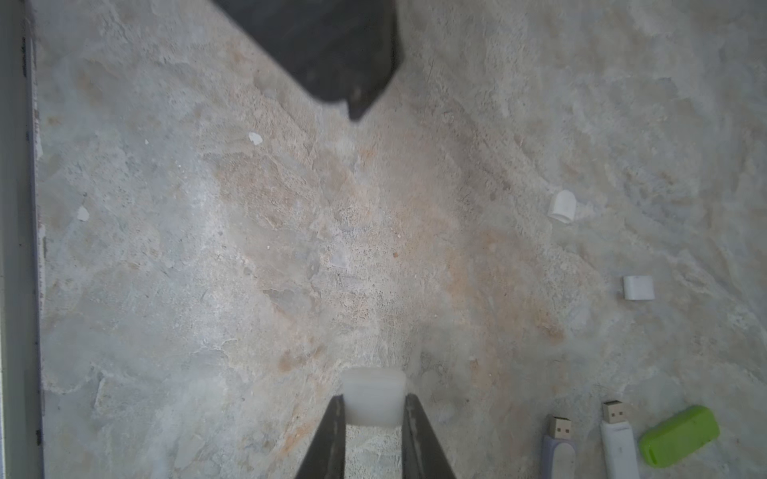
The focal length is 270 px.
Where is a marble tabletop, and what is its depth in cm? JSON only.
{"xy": [207, 270], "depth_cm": 16.9}
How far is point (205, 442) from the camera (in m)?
0.16
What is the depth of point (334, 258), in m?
0.18
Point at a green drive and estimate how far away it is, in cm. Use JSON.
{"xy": [678, 434], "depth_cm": 18.5}
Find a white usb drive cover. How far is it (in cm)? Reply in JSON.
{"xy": [373, 388], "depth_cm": 8.5}
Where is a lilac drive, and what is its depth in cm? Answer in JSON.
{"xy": [558, 443], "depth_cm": 17.9}
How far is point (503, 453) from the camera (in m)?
0.18
